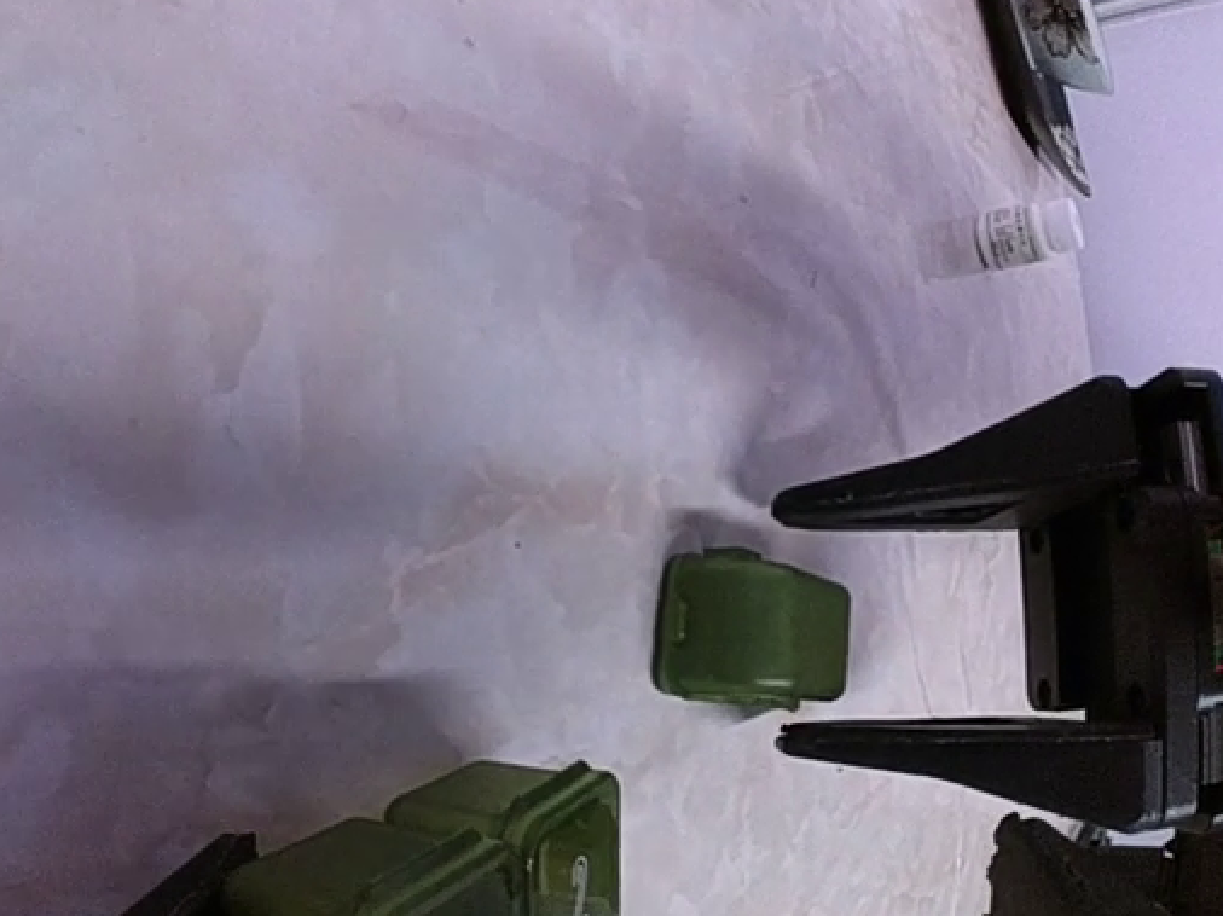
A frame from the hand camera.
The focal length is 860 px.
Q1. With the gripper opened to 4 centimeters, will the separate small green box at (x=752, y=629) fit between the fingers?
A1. Yes

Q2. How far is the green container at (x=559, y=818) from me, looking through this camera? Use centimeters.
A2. 10.5

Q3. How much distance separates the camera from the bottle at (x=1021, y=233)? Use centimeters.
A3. 36.9

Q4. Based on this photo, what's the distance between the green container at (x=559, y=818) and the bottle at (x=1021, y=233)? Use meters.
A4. 0.366

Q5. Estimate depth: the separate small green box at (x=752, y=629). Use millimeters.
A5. 160

